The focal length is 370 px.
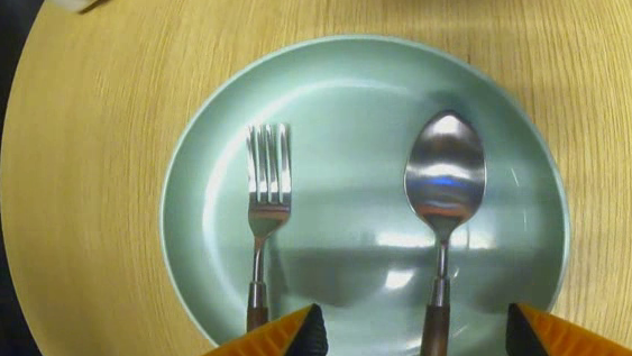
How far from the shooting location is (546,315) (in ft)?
0.36

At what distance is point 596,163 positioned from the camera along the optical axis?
0.15m

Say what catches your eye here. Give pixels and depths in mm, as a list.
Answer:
- spoon (442,226): 163 mm
- plate (362,83): 180 mm

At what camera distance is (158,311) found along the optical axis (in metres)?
0.22

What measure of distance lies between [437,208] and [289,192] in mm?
75

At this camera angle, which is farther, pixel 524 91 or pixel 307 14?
pixel 307 14

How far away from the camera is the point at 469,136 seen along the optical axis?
16.1cm

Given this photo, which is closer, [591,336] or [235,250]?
[591,336]

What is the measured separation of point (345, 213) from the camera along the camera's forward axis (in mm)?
181

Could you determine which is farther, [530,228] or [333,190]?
[333,190]

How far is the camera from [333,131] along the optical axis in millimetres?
185

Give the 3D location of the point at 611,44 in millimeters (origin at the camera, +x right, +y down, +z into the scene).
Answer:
(162, -90, 146)

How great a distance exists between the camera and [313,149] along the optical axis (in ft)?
0.62

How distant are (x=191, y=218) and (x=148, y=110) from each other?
9.9cm

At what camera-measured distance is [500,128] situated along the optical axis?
15.0 centimetres

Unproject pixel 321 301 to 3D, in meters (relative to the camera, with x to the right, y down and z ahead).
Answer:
(0.000, 0.072, 0.181)

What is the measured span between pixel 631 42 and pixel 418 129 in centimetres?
14.8

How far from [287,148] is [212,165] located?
4.3cm
